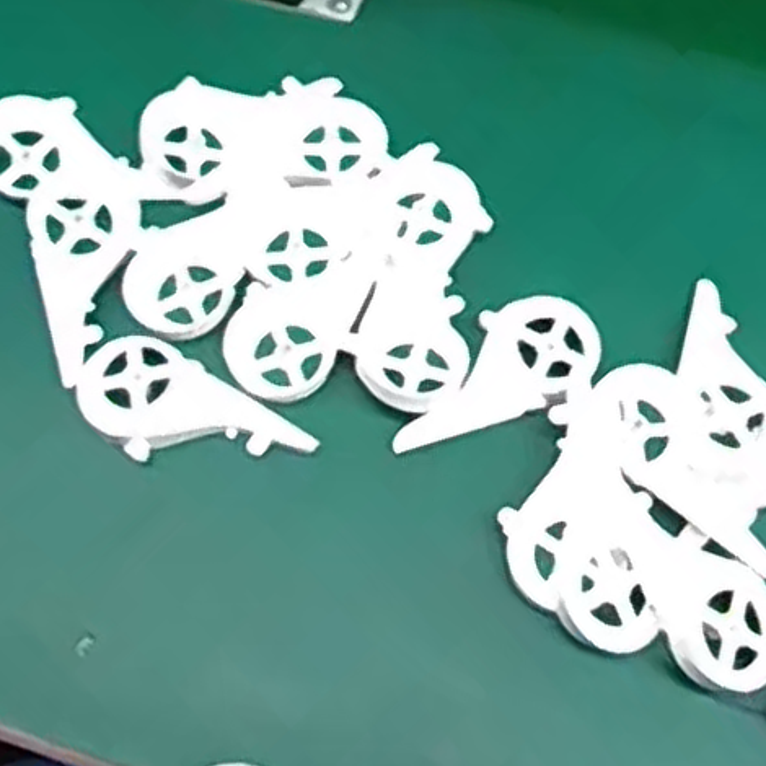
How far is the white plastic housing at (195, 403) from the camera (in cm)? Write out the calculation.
Opposite edges: (128, 335), (311, 452)
True size ≈ 8.6 cm
Apparent size = √((311 - 128)² + (452 - 335)²) = 217 px
Focal length ≈ 1050 px
Depth = focal length · true size / apparent size = 1050 · 8.6 / 217 = 41.6 cm
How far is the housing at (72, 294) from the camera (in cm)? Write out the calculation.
Opposite edges: (134, 195), (66, 388)
True size ≈ 8.6 cm
Apparent size = √((134 - 66)² + (388 - 195)²) = 205 px
Depth = focal length · true size / apparent size = 1050 · 8.6 / 205 = 44.0 cm
